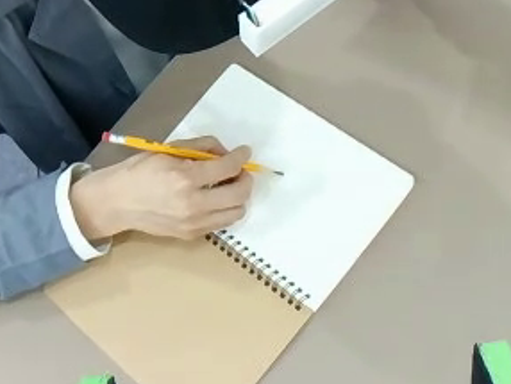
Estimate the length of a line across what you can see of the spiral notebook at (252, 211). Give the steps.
Actual size ~ 28.0 cm
Opposite edges: (126, 370), (325, 122)
Size in pixels = sqrt((325 - 126)**2 + (370 - 122)**2) = 318 px
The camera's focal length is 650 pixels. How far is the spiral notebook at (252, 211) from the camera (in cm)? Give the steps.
Depth = focal length * actual size / size in pixels = 650 * 28.0 / 318 = 57.2 cm
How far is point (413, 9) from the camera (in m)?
0.601
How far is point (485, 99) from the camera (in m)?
0.554
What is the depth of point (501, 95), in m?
0.551
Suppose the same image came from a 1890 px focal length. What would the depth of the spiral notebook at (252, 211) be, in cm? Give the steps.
Depth = focal length * actual size / size in pixels = 1890 * 28.0 / 318 = 166.4 cm
